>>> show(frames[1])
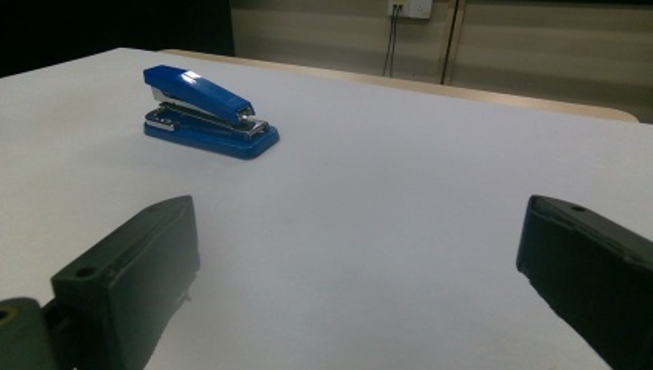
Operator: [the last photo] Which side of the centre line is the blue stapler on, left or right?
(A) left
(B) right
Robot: A
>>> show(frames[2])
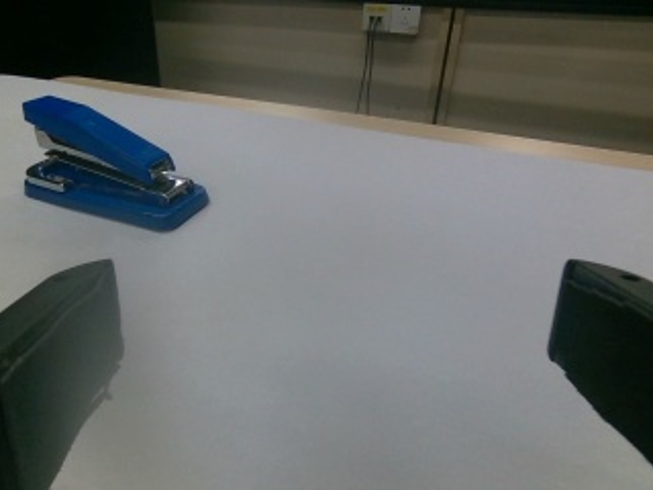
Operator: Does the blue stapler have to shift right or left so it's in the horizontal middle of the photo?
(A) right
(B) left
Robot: A
